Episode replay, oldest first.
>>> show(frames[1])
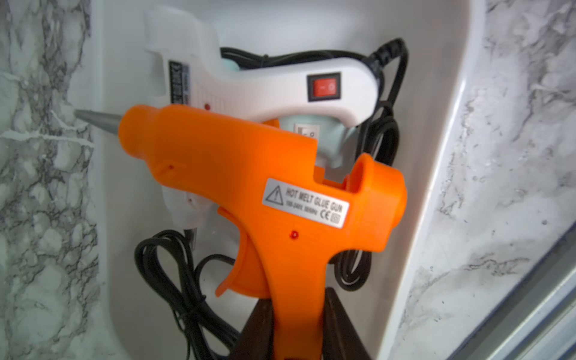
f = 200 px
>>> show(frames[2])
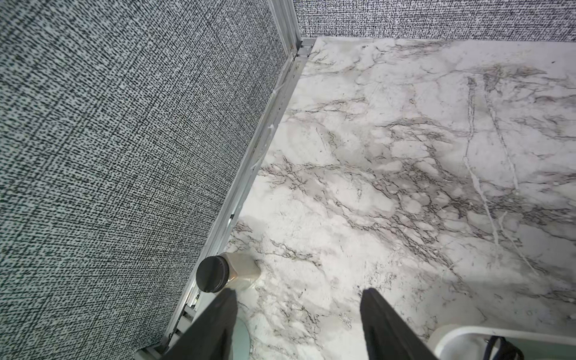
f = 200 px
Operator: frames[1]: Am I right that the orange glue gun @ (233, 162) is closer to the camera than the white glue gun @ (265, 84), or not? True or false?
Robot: True.
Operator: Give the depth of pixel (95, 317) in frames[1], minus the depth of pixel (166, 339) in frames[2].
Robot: -7.2 inches.
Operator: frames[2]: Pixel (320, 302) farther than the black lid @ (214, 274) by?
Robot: Approximately 2.0 inches.
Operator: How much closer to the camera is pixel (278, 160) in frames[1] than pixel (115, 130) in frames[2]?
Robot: 7.6 inches.
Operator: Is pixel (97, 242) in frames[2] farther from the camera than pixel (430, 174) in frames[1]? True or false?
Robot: True.
